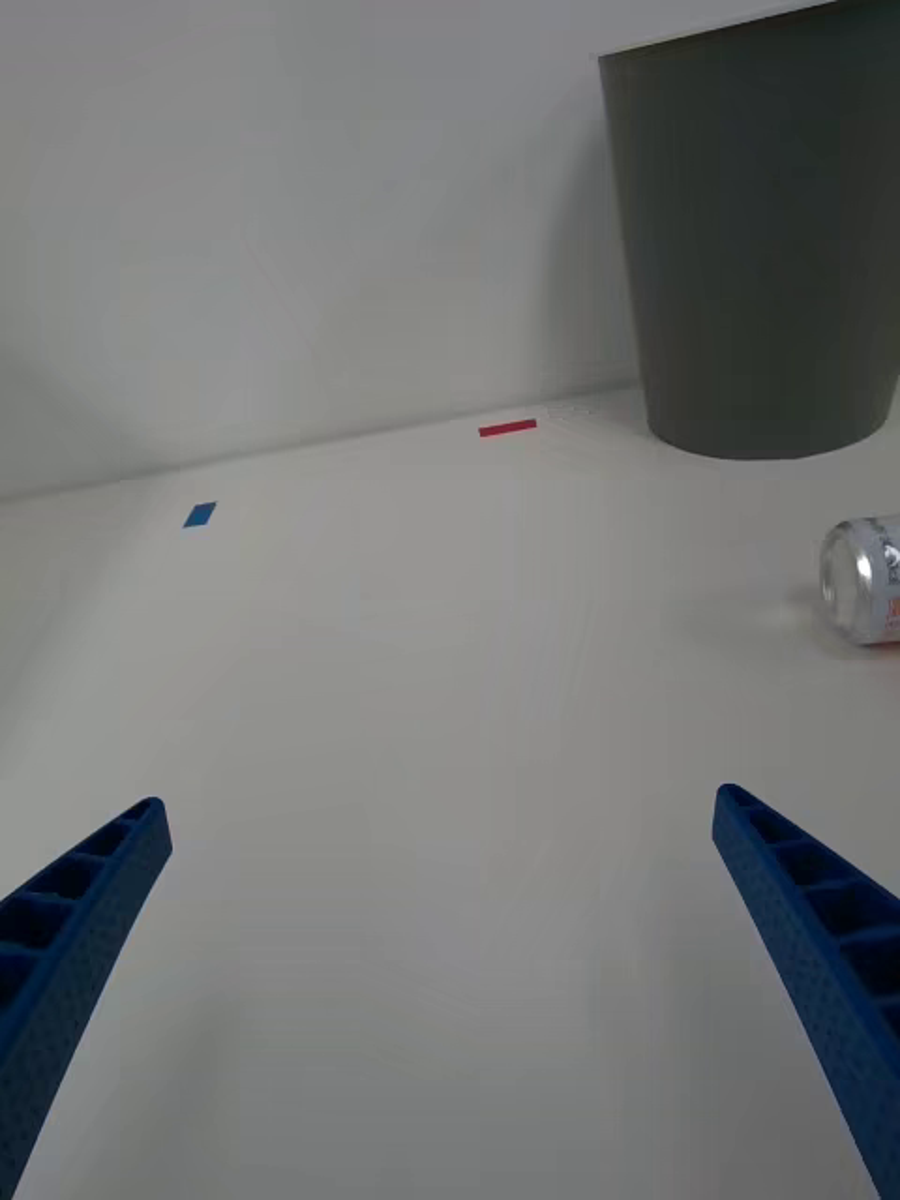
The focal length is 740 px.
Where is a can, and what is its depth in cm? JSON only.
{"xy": [869, 584], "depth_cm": 28.9}
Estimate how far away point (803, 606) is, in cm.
34.3
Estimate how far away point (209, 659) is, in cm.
39.7
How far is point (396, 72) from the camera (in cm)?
48.6
